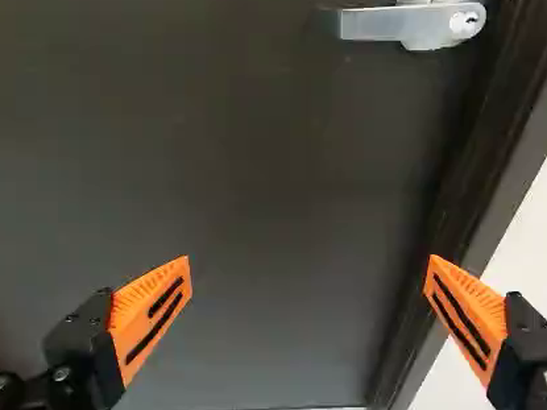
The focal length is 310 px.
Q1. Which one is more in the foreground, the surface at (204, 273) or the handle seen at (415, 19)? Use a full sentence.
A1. Checking the surface at (204, 273) against the handle seen at (415, 19), the one with less depth is the handle seen at (415, 19).

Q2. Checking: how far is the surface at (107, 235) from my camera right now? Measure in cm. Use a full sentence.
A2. Seen from the camera, the surface at (107, 235) lies at a depth of 50.1 cm.

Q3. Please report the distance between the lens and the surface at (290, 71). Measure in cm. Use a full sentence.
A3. The estimated depth of the surface at (290, 71) from the camera is 34.1 cm.

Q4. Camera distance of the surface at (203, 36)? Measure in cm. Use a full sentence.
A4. The camera is separated from the surface at (203, 36) by 32.3 cm.

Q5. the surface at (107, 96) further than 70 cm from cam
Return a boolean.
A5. false

